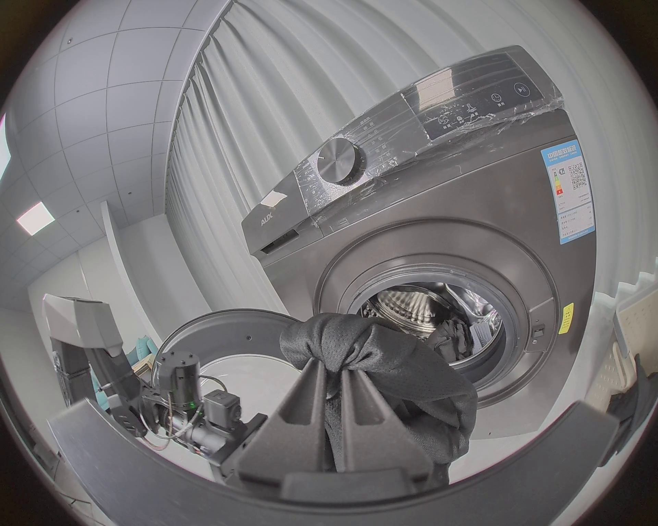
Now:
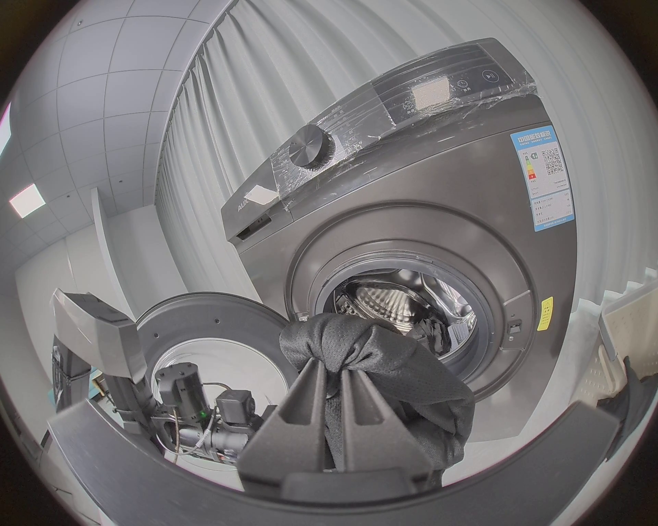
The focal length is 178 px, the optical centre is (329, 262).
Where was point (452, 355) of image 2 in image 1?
[476, 357]
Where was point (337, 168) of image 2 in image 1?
[371, 184]
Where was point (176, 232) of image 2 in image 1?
[188, 239]
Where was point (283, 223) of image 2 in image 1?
[312, 238]
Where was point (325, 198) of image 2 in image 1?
[358, 214]
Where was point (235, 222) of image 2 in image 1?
[259, 236]
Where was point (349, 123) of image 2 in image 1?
[381, 137]
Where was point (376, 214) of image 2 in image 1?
[411, 230]
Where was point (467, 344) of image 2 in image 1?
[492, 346]
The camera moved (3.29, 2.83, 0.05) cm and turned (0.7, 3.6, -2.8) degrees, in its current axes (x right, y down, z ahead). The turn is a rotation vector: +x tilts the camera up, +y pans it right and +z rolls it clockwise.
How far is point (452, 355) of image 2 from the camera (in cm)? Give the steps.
Match in image 1: (476, 357)
Lens distortion: too large to triangulate
Estimated depth: about 31.1 cm
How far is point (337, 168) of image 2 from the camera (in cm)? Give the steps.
Match in image 1: (371, 184)
Lens distortion: too large to triangulate
Estimated depth: about 21.3 cm
